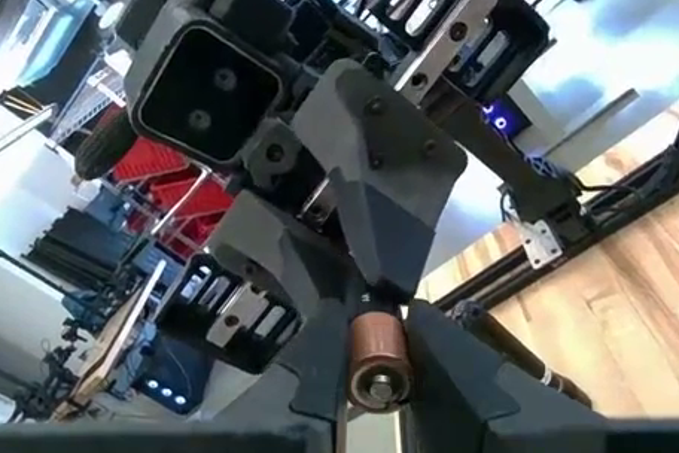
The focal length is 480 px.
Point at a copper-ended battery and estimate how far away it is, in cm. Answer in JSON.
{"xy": [381, 374], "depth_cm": 8.5}
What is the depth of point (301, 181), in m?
0.194
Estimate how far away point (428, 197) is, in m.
0.147
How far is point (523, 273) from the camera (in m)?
0.895
